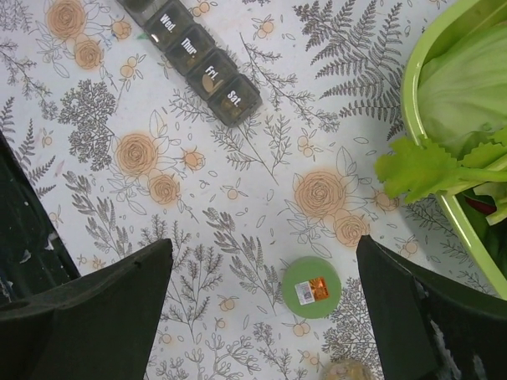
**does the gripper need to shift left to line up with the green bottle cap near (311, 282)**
no

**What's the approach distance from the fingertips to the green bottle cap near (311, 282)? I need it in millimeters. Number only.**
44

